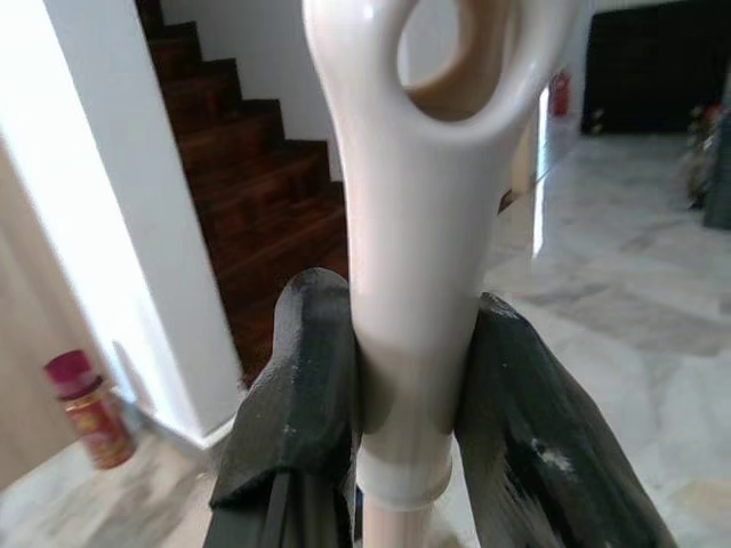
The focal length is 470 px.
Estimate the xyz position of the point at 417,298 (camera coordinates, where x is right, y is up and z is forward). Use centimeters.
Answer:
(0.7, -0.3, 6.5)

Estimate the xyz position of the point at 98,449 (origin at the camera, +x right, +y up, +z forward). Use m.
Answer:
(-0.650, -0.417, 1.107)

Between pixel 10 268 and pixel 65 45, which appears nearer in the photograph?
pixel 65 45

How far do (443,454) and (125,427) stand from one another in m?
1.274

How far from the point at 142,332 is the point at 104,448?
0.353 meters

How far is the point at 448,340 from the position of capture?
7.1 cm

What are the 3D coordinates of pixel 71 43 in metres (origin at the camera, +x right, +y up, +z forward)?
(-0.468, 0.363, 0.723)

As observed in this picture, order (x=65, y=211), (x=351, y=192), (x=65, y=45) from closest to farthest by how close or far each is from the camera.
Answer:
1. (x=351, y=192)
2. (x=65, y=45)
3. (x=65, y=211)

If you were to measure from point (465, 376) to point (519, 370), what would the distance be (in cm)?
1.3

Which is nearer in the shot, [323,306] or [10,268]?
[323,306]

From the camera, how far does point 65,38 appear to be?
0.716 meters

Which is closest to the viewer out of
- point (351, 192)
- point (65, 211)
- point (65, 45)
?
point (351, 192)

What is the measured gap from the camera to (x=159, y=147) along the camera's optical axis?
856 millimetres

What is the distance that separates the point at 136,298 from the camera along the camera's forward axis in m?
0.923

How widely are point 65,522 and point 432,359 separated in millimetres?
1272

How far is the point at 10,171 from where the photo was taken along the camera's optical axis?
3.372 ft

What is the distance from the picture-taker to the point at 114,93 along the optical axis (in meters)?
0.783

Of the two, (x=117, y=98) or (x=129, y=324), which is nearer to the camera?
(x=117, y=98)

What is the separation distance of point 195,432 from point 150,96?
720 millimetres

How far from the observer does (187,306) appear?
95.5cm

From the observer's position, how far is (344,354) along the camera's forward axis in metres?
0.071

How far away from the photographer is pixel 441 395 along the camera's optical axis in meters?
0.078

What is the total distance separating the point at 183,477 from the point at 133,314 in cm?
41.4
